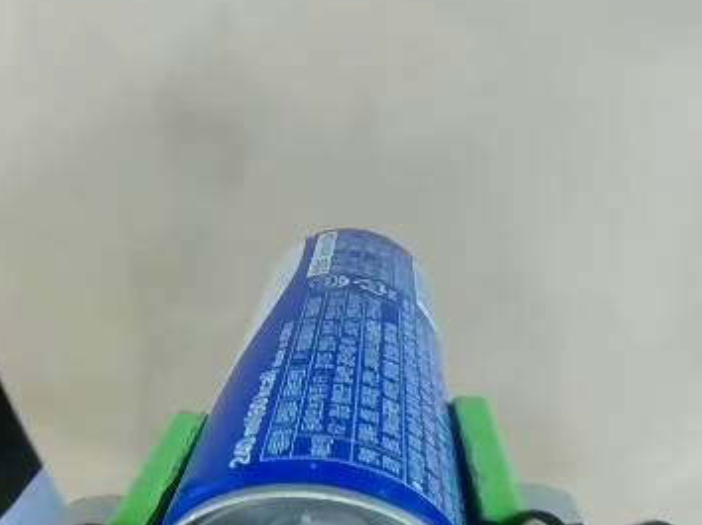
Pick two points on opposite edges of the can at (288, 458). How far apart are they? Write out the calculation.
True size ≈ 4.3 cm
Endpoints: (191, 458), (455, 458)
Apparent size = 455 - 191 = 264 px
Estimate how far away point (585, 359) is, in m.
0.429
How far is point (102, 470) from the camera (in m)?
0.537
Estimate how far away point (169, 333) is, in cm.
48.4
